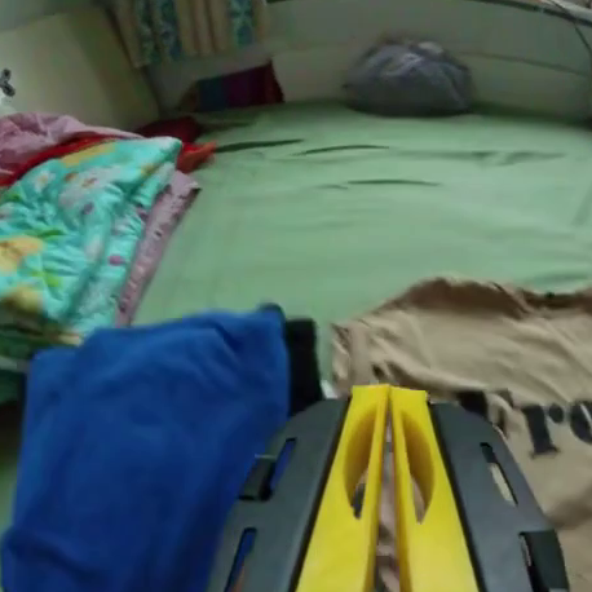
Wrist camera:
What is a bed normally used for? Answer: A bed is normally used for sleeping or resting.
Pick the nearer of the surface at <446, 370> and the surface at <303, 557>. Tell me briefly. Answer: The surface at <303, 557>, by the look of it.
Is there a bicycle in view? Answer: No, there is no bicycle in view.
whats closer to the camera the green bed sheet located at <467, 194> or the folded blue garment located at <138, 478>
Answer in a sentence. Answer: I'd say the folded blue garment.
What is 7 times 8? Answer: It's 56
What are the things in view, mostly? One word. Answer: Fabrics
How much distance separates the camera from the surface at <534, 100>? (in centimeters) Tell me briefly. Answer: 114.9 centimeters.
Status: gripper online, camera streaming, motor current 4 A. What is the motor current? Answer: The motor current is 4 A.
